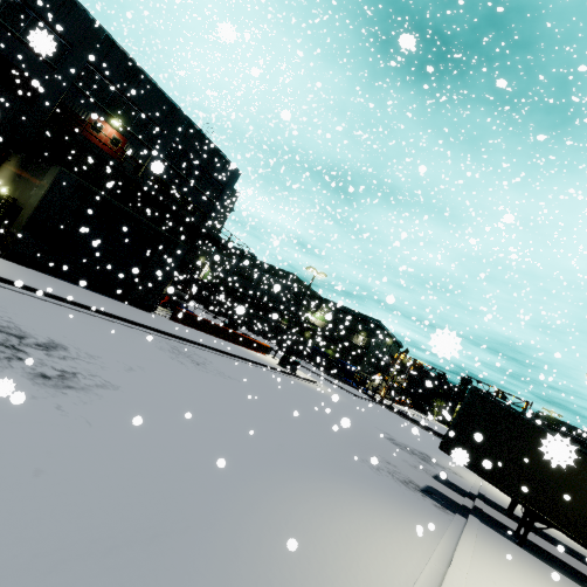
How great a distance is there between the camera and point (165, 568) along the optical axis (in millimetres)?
4601

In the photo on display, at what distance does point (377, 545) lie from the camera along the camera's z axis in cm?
831

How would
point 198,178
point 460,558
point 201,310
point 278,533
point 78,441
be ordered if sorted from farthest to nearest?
point 201,310
point 198,178
point 460,558
point 278,533
point 78,441

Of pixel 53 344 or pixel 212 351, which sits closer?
pixel 53 344

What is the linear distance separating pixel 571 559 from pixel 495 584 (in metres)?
10.5

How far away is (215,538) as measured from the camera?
565 centimetres

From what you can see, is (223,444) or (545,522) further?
(545,522)

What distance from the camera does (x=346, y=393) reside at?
46.1 meters

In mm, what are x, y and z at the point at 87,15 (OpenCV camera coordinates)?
(-13080, -17598, 22316)

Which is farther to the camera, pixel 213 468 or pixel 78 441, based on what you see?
pixel 213 468

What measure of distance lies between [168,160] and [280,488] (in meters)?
28.6

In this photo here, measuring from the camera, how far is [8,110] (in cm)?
2115

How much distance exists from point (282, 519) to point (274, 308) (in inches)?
2836

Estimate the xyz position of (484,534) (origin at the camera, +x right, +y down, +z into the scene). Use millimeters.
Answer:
(6082, 7638, 12593)

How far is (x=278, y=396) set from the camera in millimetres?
19870

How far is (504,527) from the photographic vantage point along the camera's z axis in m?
15.2

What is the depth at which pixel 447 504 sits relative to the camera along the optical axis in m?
15.5

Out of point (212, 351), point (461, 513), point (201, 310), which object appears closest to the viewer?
point (461, 513)

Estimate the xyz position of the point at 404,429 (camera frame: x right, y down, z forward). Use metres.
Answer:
(10.70, 13.09, 37.58)

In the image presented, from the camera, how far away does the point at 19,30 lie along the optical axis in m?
20.3

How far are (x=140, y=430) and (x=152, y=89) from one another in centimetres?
2765

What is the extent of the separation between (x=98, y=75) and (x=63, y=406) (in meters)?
25.5

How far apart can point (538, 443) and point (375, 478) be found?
6.06m
